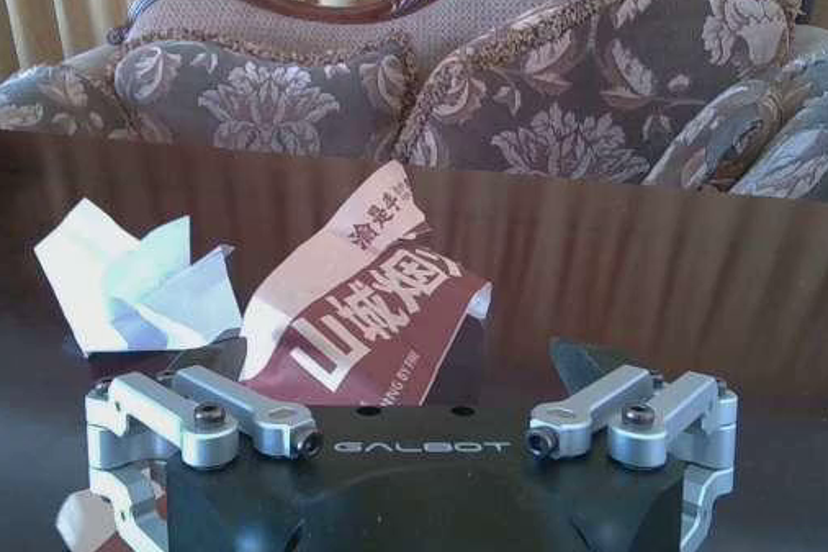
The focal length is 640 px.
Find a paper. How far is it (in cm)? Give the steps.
Location: (131, 295)
Edge pixels: (48, 278), (226, 269)
Size in pixels = sqrt((226 - 48)^2 + (278 - 269)^2) = 178 px
Real size ≈ 8.1 cm
Distance from the camera = focal length * real size / size in pixels = 640 * 8.1 / 178 = 29.1 cm
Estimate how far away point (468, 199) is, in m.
0.412
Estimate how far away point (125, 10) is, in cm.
231.9
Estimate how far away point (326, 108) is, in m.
1.417
